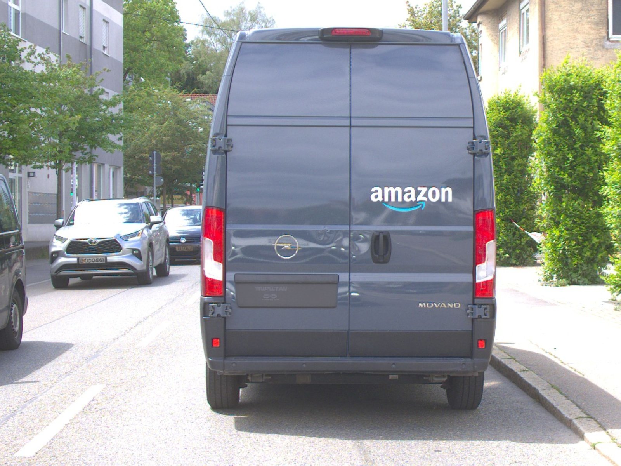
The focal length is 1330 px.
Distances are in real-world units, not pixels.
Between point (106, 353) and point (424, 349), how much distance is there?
5781 mm

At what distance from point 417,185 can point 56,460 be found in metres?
2.87

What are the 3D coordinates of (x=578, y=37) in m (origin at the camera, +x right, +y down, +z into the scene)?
(7.24, -5.26, 35.83)

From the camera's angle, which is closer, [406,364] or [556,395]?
[406,364]

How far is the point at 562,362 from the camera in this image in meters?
12.0

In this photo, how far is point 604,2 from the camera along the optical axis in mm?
35818

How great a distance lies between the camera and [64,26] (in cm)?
4604

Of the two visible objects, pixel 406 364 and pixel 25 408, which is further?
pixel 25 408

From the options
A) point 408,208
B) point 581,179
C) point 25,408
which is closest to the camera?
point 408,208

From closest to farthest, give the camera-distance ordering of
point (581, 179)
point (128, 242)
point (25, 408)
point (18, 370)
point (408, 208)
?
point (408, 208) → point (25, 408) → point (18, 370) → point (581, 179) → point (128, 242)

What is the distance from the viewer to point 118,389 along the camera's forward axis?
11.1 m

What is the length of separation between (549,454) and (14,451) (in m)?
3.34

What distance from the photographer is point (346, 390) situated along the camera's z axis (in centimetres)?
960

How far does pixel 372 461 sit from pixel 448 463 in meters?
0.46

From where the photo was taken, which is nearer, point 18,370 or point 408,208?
point 408,208

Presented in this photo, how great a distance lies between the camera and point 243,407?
9441mm

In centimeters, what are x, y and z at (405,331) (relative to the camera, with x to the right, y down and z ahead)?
(63, 64, 872)

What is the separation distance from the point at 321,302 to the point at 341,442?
3.00ft

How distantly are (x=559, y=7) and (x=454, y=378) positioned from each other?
94.1 ft

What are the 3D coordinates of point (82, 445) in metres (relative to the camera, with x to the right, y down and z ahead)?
(-1.44, 1.34, 8.47)

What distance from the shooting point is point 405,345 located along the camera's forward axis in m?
8.74

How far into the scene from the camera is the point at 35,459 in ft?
26.2

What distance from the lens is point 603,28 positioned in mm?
35815
